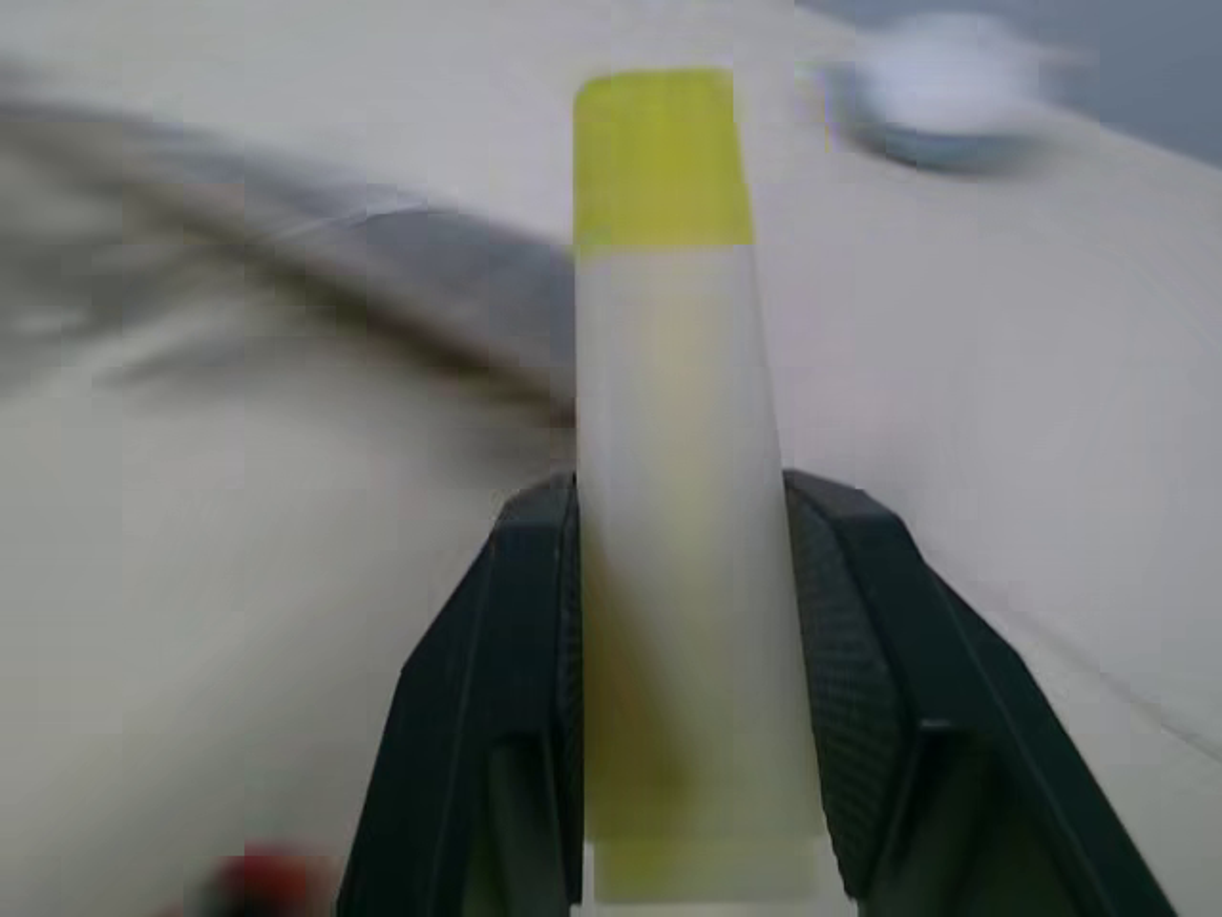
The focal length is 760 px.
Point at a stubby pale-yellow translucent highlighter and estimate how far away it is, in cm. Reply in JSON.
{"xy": [701, 778], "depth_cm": 7.7}
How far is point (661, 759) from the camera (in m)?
0.08
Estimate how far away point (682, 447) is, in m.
0.09
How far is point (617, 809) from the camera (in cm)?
7.7
